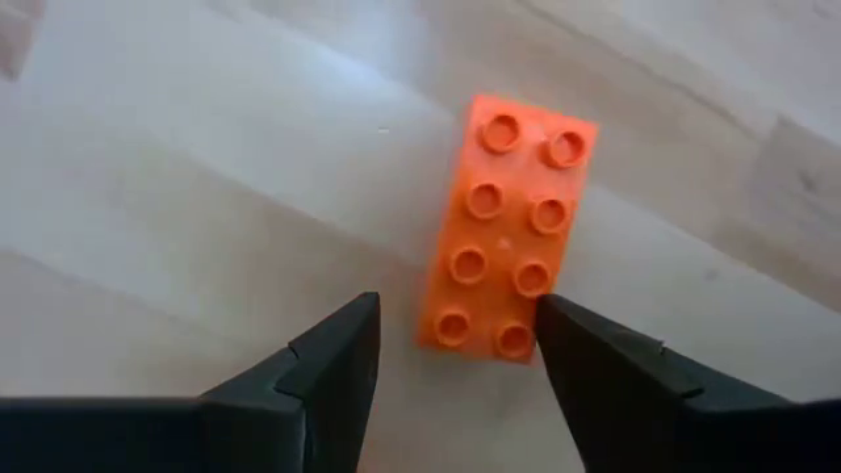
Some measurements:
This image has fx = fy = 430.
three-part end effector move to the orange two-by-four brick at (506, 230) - right by 0.01 meters, up by 0.02 meters, forward by 0.00 meters
